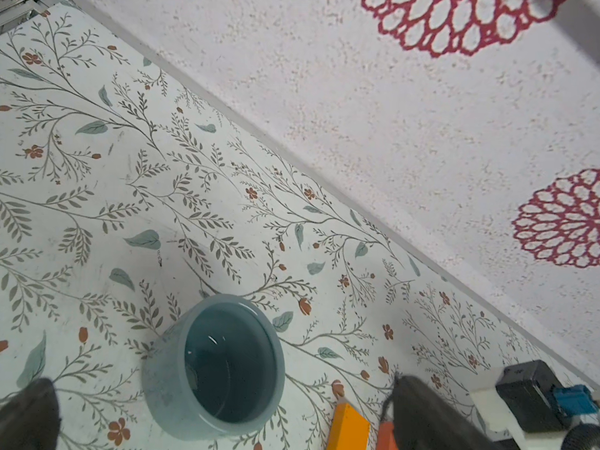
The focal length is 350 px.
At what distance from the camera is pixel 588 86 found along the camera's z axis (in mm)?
421

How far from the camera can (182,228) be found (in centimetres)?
32.3

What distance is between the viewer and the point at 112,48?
1.206 ft

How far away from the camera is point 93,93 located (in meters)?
0.32

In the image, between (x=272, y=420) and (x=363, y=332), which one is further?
(x=363, y=332)

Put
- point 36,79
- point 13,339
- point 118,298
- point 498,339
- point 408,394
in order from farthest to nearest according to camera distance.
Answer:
point 498,339, point 36,79, point 118,298, point 13,339, point 408,394

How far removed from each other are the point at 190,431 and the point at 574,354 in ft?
2.38

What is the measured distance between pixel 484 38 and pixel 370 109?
0.13 m

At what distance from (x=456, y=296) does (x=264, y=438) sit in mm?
378

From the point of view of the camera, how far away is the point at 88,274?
25.0 centimetres

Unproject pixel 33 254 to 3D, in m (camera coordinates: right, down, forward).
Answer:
(-0.196, 0.021, 0.231)

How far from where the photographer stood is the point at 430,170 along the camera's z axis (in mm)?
520

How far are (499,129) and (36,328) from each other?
50.8cm

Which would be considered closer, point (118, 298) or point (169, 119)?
point (118, 298)

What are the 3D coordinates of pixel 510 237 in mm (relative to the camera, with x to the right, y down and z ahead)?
(289, 12, 578)

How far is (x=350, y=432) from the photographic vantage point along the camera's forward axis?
1.080 ft

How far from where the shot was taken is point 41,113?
27.8 cm

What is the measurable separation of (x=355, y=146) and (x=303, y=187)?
9.8 centimetres

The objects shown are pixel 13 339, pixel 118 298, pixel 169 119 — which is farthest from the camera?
pixel 169 119

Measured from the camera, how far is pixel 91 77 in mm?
331

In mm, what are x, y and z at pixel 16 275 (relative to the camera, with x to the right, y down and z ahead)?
(-199, 34, 218)

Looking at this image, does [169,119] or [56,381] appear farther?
[169,119]

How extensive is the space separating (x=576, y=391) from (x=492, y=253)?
361mm
